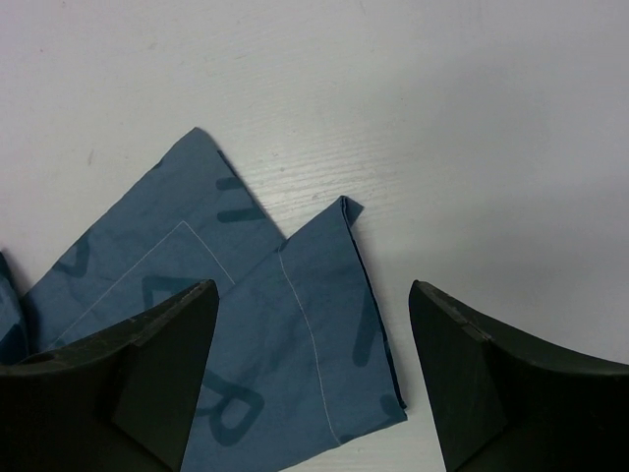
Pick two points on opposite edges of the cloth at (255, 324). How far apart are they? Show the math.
Real size ~ 24.7 cm
Opposite edges: (113, 207), (380, 428)
Size in pixels = sqrt((380 - 113)**2 + (428 - 207)**2) = 347 px
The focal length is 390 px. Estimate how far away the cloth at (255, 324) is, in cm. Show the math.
Distance = focal length * real size / size in pixels = 390 * 24.7 / 347 = 27.8 cm
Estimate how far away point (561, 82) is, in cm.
21.8
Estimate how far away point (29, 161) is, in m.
0.306
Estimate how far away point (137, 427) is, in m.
0.084
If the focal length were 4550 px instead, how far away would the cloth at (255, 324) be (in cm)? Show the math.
Distance = focal length * real size / size in pixels = 4550 * 24.7 / 347 = 323.9 cm
